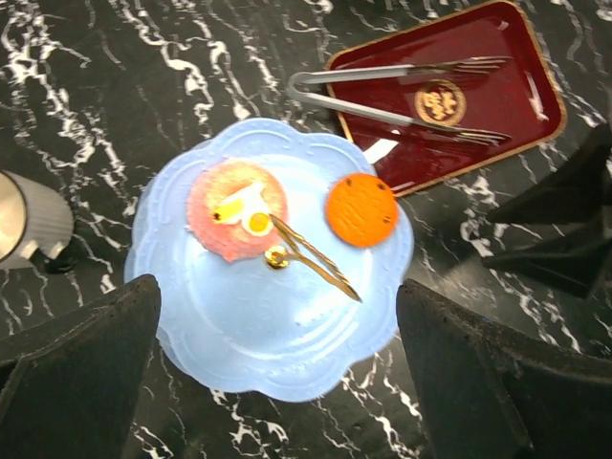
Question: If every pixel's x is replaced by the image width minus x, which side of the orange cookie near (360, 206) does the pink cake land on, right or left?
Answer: right

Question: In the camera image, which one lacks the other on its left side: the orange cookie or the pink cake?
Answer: the pink cake

